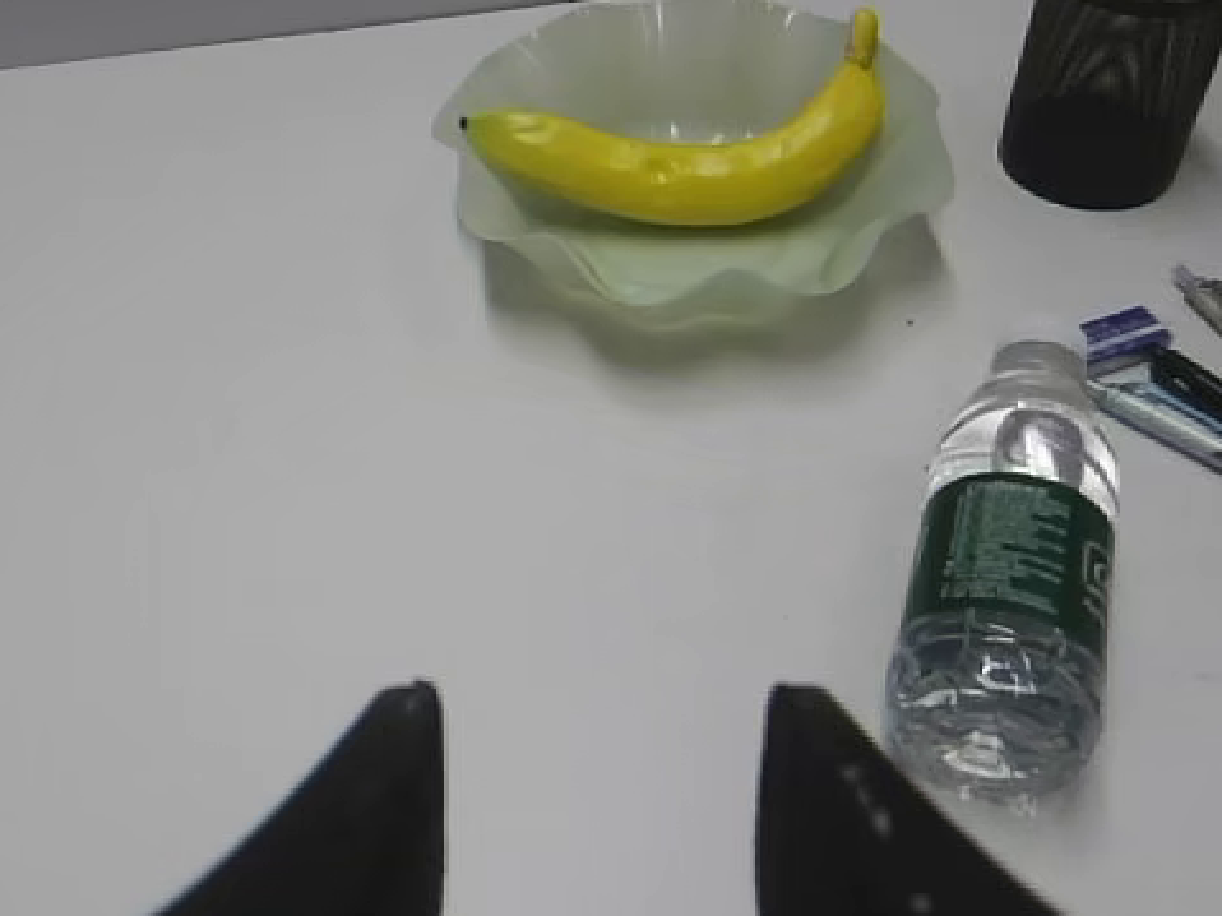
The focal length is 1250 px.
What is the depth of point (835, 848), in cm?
9.0
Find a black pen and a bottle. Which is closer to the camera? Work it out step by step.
Black pen: pixel (1172, 368), depth: about 48.6 cm
Bottle: pixel (1003, 636), depth: about 35.1 cm
Depths: 35.1 < 48.6
Closer: bottle
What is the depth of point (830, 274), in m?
0.484
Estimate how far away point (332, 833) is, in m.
0.089
